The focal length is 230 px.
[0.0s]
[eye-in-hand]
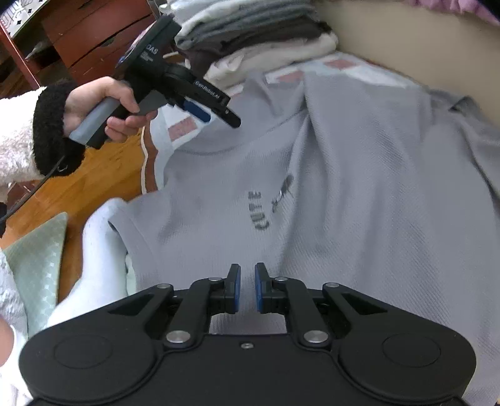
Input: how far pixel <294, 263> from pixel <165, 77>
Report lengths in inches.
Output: 9.6 in
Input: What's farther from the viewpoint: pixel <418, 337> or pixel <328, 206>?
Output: Pixel <328, 206>
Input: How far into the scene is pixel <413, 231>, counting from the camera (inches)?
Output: 6.7 in
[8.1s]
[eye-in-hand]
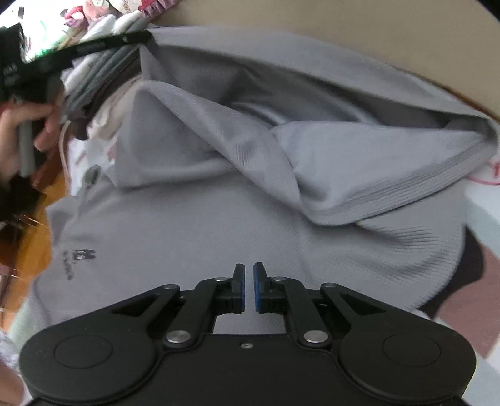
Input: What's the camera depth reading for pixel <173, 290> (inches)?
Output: 3.4 in
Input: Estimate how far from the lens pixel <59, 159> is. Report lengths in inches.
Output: 26.2 in
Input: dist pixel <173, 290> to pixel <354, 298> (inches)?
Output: 2.7 in
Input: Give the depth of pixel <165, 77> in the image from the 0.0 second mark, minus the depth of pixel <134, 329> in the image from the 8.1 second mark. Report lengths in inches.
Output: 6.8 in
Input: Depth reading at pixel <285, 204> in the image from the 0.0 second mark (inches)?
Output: 8.6 in
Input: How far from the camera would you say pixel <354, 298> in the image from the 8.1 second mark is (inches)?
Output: 3.1 in
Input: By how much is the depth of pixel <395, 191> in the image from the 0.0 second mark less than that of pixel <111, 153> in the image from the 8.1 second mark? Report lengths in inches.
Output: 10.0 in
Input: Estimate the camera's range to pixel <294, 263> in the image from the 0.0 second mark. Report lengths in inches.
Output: 7.3 in
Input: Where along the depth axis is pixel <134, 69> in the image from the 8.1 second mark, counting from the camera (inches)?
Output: 16.5 in
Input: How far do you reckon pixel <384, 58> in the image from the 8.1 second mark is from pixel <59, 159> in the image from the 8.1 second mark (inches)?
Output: 39.5 in
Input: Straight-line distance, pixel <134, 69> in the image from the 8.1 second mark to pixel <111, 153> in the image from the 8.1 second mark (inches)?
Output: 8.2 in
